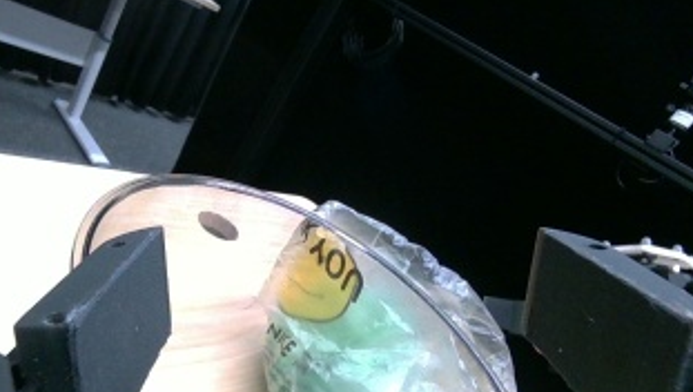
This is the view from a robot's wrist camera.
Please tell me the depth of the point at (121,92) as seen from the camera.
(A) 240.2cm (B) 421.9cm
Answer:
A
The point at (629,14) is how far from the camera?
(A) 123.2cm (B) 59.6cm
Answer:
A
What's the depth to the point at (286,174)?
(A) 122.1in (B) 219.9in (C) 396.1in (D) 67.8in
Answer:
D
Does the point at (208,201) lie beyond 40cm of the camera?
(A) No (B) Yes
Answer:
A
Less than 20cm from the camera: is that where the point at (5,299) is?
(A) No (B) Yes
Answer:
A
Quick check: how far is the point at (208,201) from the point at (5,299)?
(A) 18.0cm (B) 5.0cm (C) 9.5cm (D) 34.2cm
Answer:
A
